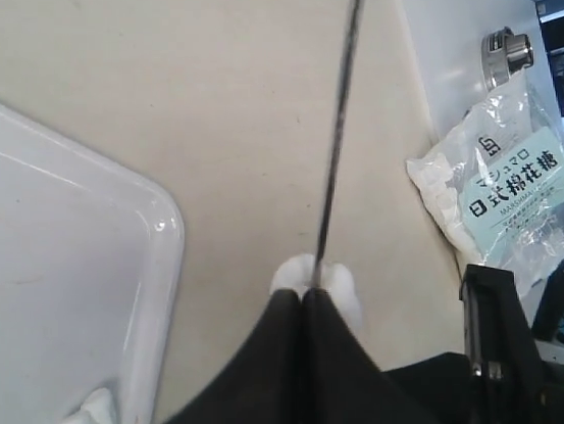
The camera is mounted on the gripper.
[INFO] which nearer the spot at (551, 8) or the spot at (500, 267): the spot at (500, 267)
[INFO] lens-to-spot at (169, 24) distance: 35 cm
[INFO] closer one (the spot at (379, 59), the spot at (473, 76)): the spot at (379, 59)
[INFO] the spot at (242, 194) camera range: 37 cm
